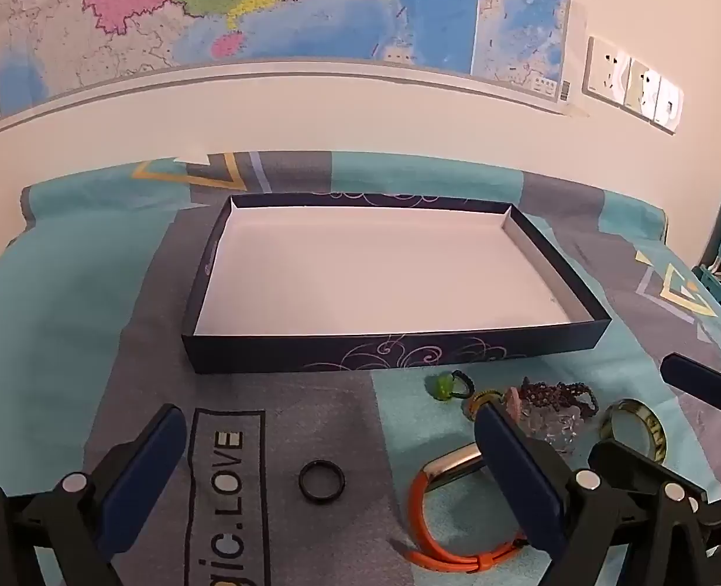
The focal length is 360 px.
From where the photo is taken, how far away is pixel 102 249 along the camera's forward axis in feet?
0.95

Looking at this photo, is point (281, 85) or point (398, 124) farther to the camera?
point (398, 124)

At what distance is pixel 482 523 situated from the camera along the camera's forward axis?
14.3 cm

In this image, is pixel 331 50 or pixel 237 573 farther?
pixel 331 50

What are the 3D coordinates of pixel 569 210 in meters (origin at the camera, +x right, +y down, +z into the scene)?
(0.313, -0.123, 0.461)

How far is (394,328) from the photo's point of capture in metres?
0.24

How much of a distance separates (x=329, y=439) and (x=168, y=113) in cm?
38.8

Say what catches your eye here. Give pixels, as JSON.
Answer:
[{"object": "black ring", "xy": [322, 481]}]

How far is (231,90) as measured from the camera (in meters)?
0.34

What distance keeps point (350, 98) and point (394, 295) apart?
0.24m

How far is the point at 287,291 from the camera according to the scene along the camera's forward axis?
10.23 inches

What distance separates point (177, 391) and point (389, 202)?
257 millimetres

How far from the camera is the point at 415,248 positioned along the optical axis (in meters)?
0.32

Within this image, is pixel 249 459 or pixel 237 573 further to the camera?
pixel 249 459

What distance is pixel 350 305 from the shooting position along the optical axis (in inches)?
10.10

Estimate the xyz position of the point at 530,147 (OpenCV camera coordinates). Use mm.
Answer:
(234, -196, 422)

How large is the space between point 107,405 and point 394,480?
0.552 ft

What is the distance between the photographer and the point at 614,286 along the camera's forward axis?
0.32 m
